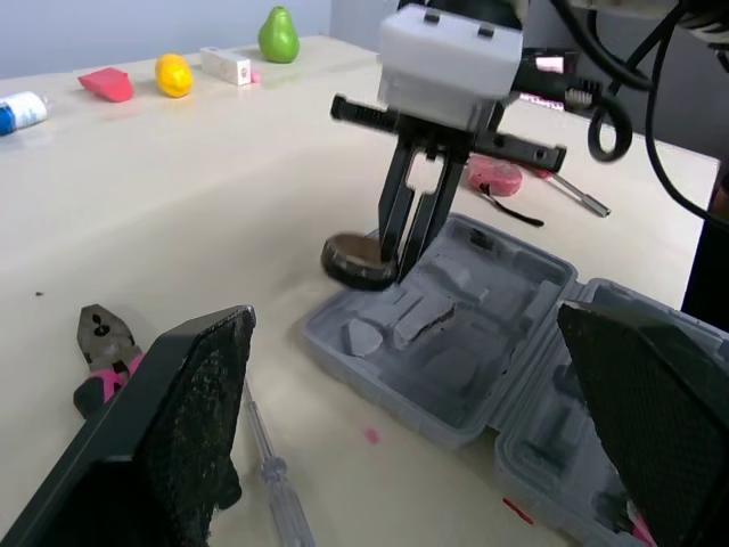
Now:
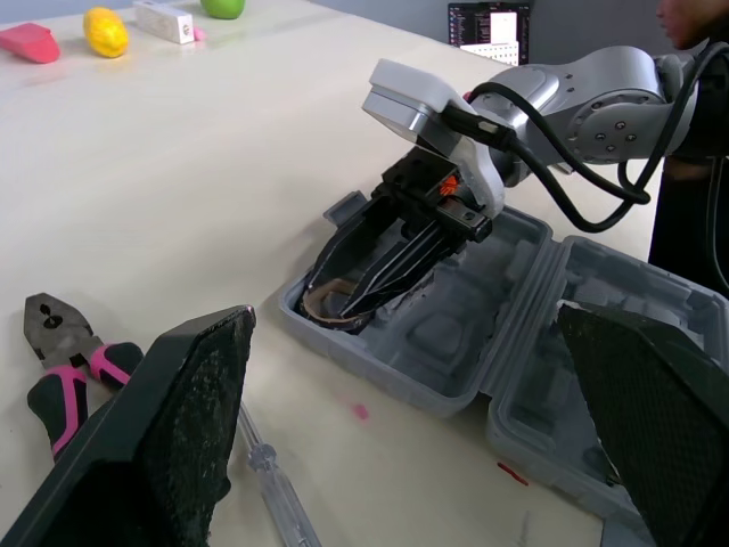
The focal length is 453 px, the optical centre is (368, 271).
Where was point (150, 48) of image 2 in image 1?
[211, 89]
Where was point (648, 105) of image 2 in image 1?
moved
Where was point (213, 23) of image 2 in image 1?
[269, 67]
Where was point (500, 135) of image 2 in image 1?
moved
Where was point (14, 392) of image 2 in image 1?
[63, 391]
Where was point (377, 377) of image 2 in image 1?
[390, 404]
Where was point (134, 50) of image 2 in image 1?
[198, 91]
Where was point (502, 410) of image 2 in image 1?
[509, 445]
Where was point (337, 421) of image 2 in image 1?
[348, 443]
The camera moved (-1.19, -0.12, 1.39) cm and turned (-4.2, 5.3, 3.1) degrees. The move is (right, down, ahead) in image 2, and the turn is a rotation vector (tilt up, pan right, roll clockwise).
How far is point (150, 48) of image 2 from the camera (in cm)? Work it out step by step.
In image 1: (211, 89)
Lens distortion: small
With the camera's turn undone = (211, 89) rotated by (4.2, -5.3, -3.1) degrees = (145, 52)
Shift in x = 145 − 150 = -5 px, too small to triangulate
Depth ≈ 57.4 cm
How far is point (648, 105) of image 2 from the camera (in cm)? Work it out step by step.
In image 1: it moved, so can't triangulate
Depth ≈ 23.6 cm
